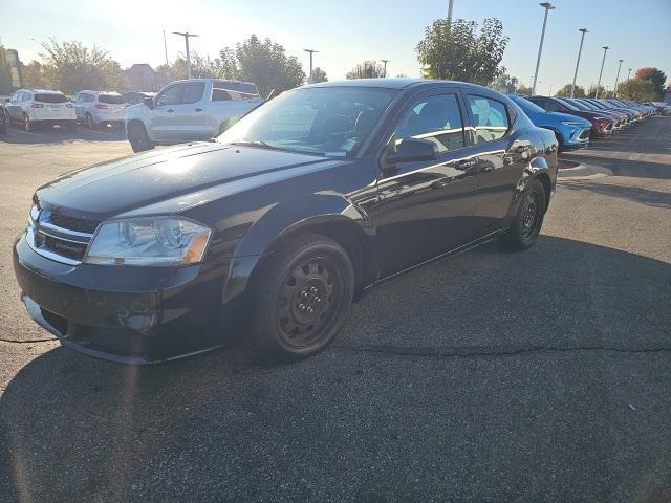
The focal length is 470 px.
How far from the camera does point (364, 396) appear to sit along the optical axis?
260cm

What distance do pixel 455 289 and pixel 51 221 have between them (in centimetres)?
302

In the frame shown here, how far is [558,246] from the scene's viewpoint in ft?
17.8

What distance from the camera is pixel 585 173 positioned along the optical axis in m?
10.9

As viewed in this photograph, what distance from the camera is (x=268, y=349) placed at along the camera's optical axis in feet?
8.82

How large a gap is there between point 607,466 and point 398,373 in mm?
1119

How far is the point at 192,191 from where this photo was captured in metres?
2.52

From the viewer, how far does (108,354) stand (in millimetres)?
2299

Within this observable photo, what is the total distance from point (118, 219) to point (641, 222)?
6.80 metres

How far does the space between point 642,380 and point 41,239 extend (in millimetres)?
3534

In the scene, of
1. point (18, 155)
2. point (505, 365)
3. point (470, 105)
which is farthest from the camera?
point (18, 155)

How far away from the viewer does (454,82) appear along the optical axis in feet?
13.2

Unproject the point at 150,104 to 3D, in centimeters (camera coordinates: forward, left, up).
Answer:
(1202, 469, 373)

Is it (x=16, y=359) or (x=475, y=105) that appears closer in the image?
(x=16, y=359)

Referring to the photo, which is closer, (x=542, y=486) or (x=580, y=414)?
(x=542, y=486)

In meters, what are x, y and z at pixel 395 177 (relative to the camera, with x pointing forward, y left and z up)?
(3.14, -0.40, 0.49)

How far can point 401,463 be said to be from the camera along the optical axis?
83.9 inches

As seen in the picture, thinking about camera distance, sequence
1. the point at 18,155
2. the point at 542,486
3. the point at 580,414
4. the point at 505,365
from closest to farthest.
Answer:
the point at 542,486 → the point at 580,414 → the point at 505,365 → the point at 18,155

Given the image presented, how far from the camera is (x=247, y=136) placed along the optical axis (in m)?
3.68

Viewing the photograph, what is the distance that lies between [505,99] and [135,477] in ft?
14.3

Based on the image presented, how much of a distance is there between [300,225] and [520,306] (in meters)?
2.12

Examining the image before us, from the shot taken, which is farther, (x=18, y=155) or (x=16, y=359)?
(x=18, y=155)

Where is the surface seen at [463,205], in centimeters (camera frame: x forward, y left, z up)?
(383, -104, 37)
